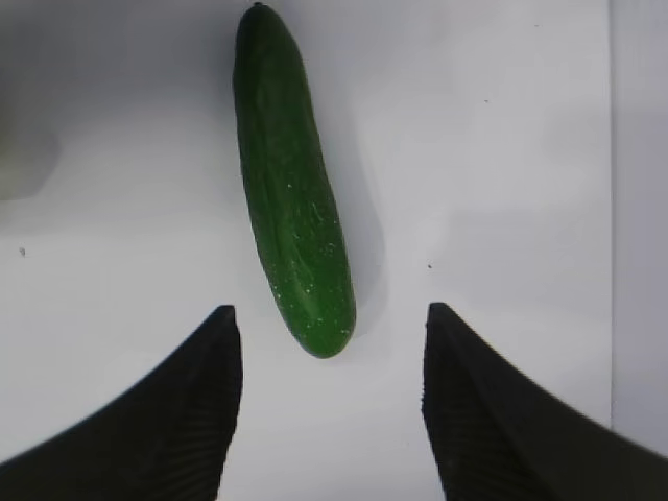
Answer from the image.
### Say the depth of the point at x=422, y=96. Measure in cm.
Looks like 31.3 cm.

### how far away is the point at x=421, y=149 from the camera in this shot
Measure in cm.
The depth is 31.5 cm.

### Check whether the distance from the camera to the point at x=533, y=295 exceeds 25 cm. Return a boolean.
True

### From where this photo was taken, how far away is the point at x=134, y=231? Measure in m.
Somewhere near 0.276 m.

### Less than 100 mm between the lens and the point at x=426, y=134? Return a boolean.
False

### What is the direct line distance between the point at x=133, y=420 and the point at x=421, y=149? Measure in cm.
It comes to 26.6 cm.

